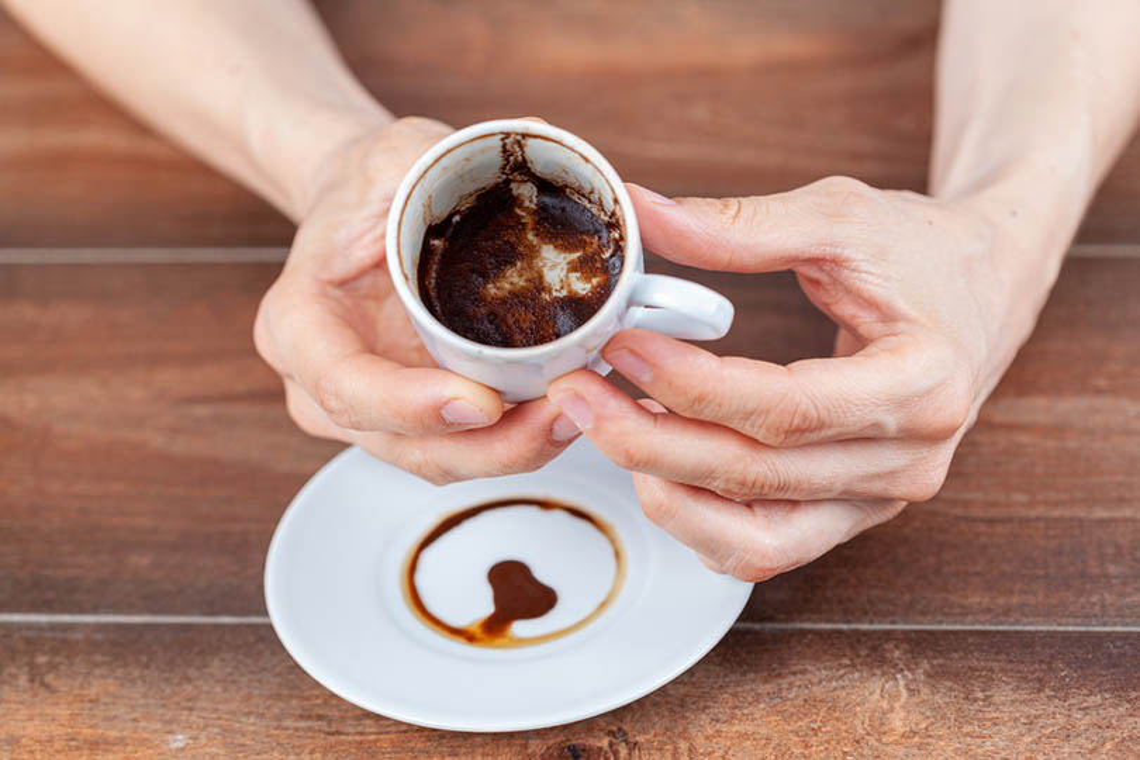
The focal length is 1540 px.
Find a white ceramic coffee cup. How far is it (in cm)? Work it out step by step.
Position in the image: (567, 171)
Edge pixels: (404, 179), (711, 339)
Size in the image = sqrt((711 - 404)^2 + (339 - 179)^2) = 346 px
Physical size ≈ 7.6 cm
Distance from the camera = focal length * physical size / size in the image = 1540 * 7.6 / 346 = 33.8 cm
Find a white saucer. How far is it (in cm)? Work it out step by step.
Position in the image: (463, 677)
Edge pixels: (265, 580), (738, 614)
Size in the image = sqrt((738 - 265)^2 + (614 - 580)^2) = 474 px
Physical size ≈ 11.5 cm
Distance from the camera = focal length * physical size / size in the image = 1540 * 11.5 / 474 = 37.4 cm
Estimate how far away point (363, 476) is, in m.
0.40
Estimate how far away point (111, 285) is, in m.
0.48
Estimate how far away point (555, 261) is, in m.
0.36
